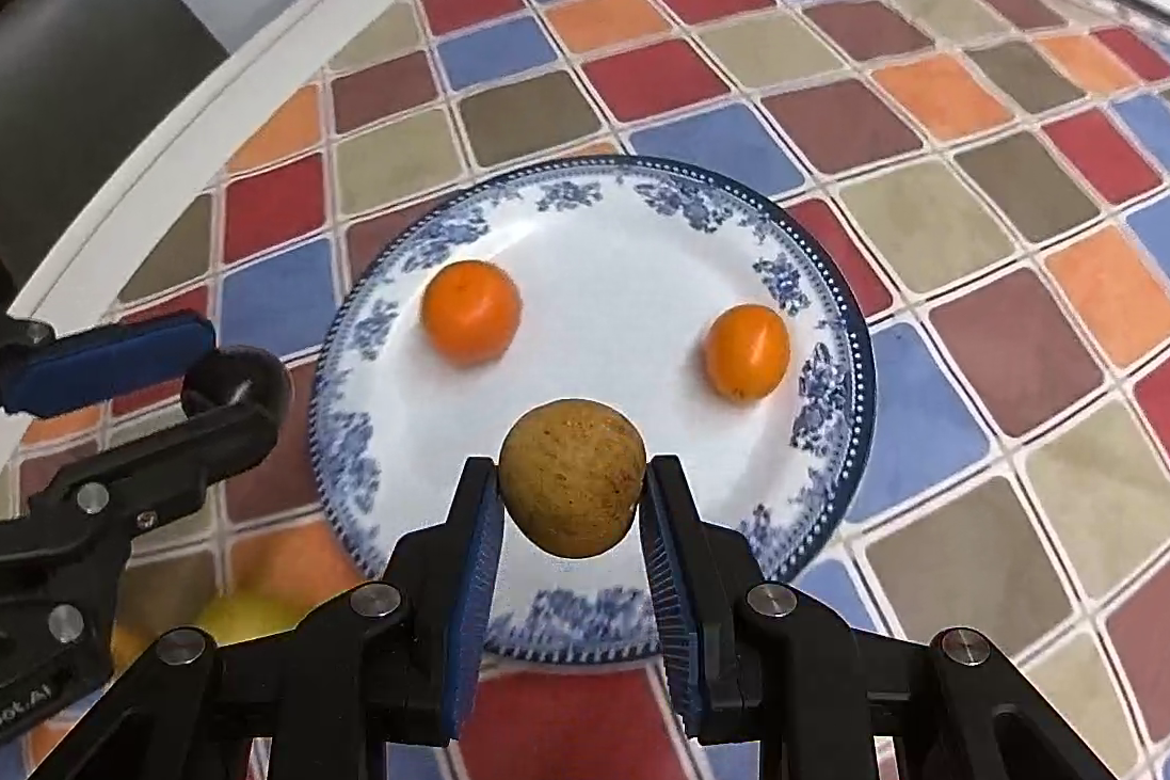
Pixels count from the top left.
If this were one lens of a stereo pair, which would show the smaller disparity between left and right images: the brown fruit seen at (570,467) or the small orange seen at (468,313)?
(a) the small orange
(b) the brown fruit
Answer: (a)
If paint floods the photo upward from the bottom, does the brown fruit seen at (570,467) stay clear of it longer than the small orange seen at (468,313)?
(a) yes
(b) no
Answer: (b)
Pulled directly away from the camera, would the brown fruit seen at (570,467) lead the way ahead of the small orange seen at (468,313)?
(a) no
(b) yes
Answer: (a)
